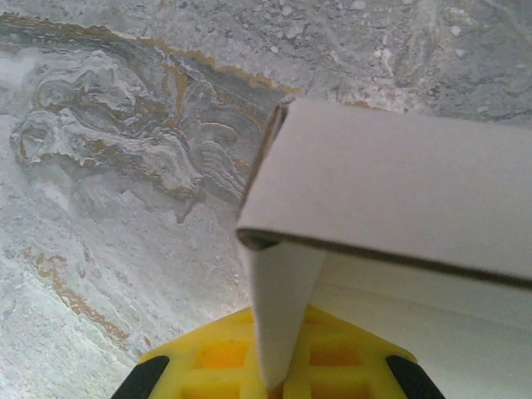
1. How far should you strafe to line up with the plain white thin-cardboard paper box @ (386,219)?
1.3 centimetres to the right
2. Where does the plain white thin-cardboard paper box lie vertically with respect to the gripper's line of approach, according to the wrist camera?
5.2 centimetres up
